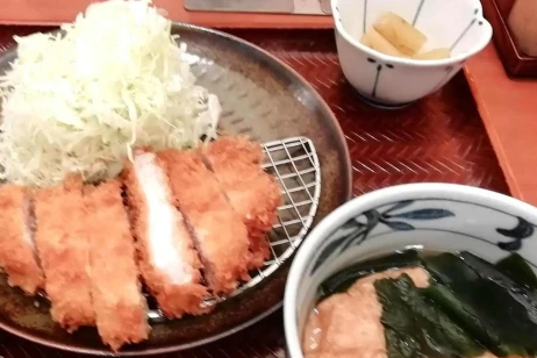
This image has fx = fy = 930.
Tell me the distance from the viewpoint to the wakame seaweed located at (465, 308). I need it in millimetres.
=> 442 mm
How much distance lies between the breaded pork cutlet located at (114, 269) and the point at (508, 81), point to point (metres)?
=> 0.311 m
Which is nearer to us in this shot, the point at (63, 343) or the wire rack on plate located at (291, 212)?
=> the point at (63, 343)
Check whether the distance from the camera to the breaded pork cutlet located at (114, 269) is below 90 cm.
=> yes
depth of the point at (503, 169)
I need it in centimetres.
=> 56.6 cm
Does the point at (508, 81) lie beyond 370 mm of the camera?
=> yes
